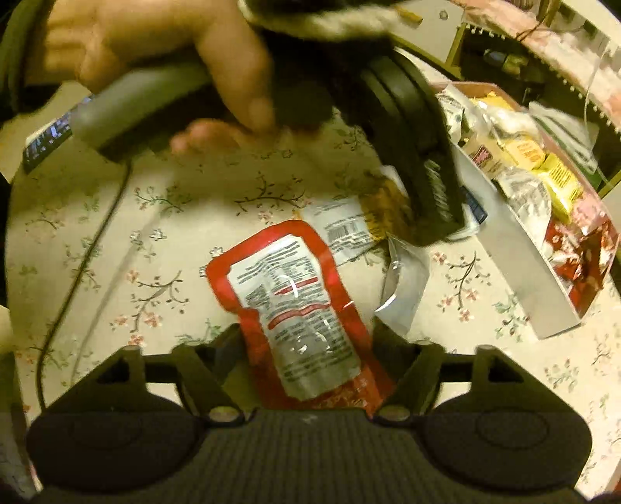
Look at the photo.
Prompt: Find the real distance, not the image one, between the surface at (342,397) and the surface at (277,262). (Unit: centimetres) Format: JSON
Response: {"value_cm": 8.8}

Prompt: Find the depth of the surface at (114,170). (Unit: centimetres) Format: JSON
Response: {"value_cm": 21.2}

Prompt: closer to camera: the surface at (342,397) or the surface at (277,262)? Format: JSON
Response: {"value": "surface at (342,397)"}

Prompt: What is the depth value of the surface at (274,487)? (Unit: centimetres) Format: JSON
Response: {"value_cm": 3.6}

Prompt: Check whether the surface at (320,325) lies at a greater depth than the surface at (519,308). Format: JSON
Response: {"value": false}

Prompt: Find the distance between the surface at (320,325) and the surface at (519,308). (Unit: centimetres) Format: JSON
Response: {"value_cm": 16.3}

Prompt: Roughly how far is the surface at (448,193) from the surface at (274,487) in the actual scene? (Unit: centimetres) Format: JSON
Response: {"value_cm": 11.0}

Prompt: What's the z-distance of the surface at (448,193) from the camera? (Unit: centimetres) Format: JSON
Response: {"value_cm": 10.2}

